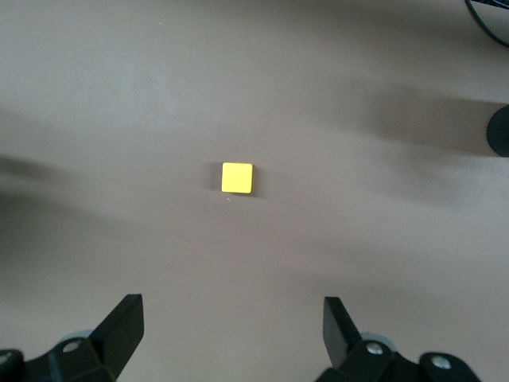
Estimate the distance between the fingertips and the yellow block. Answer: 368 mm.
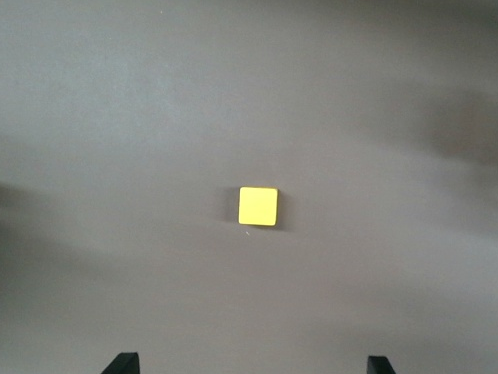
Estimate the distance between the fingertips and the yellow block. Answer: 368 mm.
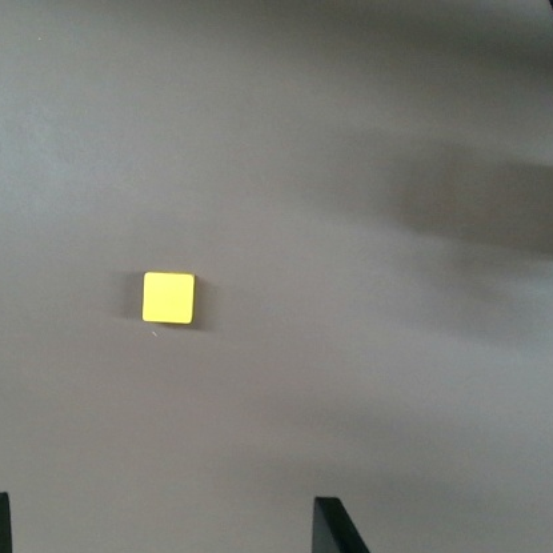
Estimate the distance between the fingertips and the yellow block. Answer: 368 mm.
